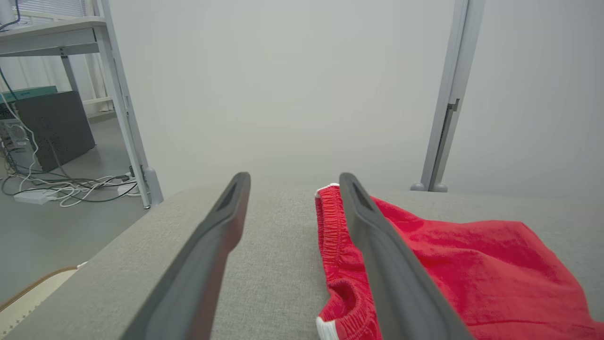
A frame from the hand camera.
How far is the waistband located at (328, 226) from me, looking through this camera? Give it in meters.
The waistband located at (328, 226) sits about 0.243 m away.

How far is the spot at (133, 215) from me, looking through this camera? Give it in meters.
The spot at (133, 215) sits about 1.042 m away.

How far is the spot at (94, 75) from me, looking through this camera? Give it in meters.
The spot at (94, 75) sits about 2.744 m away.

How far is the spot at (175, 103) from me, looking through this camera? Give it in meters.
The spot at (175, 103) sits about 0.774 m away.

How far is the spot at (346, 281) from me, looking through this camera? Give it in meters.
The spot at (346, 281) sits about 0.208 m away.

